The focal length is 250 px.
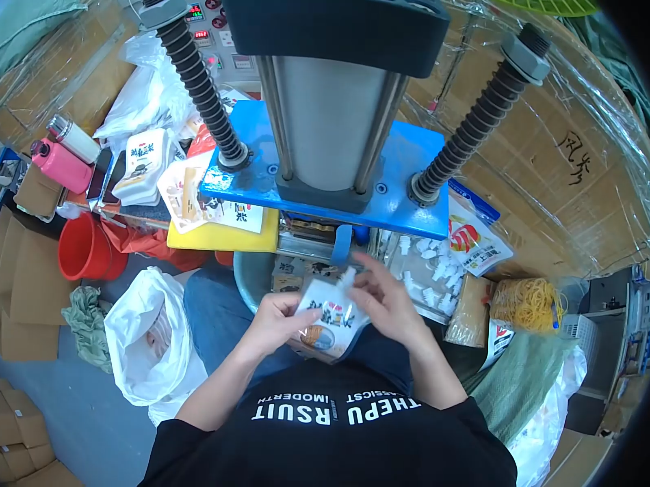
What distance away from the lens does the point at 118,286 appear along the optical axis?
0.990 metres

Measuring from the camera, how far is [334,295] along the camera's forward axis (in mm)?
338

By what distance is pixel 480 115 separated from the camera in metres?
0.109

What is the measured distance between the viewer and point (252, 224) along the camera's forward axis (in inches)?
15.86

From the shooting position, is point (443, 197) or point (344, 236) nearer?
point (443, 197)

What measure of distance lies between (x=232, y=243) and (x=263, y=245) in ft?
0.176

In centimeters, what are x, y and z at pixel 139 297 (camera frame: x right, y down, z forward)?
(-57.1, 17.6, 60.9)

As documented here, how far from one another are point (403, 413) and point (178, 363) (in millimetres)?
625

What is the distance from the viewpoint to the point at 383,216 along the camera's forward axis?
8.30 inches

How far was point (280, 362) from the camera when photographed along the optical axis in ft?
1.469

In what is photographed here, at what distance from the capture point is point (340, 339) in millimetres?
342

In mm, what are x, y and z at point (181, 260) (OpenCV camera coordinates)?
(-650, 79, 1003)

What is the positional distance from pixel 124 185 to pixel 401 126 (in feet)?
1.700

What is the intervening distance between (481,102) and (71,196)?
0.909m

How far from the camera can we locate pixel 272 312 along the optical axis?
1.048ft

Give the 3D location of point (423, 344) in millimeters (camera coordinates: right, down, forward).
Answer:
(134, 133, 295)

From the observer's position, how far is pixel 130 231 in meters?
0.694

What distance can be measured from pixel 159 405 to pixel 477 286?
0.899 metres

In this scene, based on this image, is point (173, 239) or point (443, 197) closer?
point (443, 197)

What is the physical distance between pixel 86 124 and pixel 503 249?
1044mm
